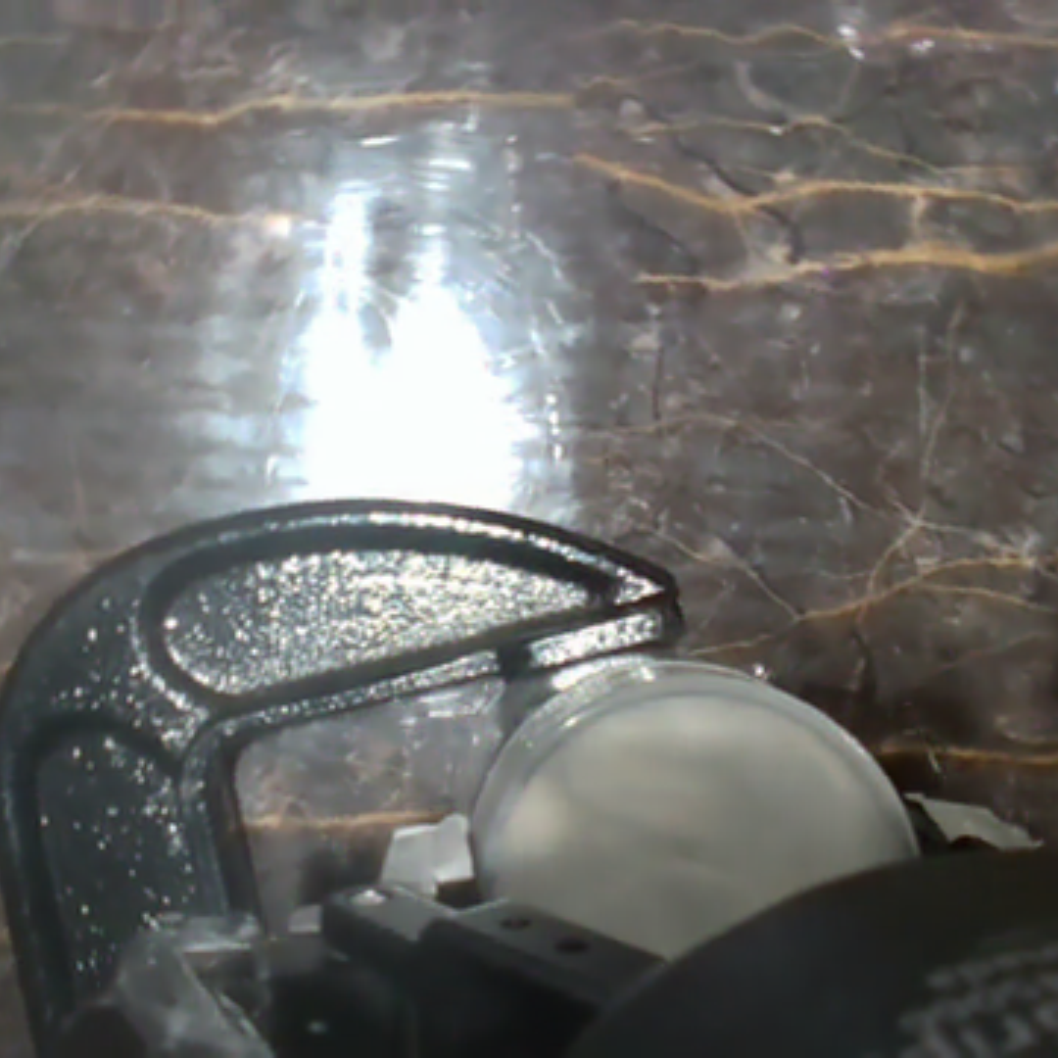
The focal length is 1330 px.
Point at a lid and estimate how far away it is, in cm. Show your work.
Location: (686, 800)
Edges: (483, 878), (838, 727)
Apparent size = sqrt((838 - 483)**2 + (878 - 727)**2) = 386 px
Physical size ~ 5.9 cm
Distance from the camera = focal length * physical size / apparent size = 1330 * 5.9 / 386 = 20.3 cm
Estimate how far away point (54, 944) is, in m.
0.26
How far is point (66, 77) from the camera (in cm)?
27.5
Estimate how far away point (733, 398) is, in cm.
27.2
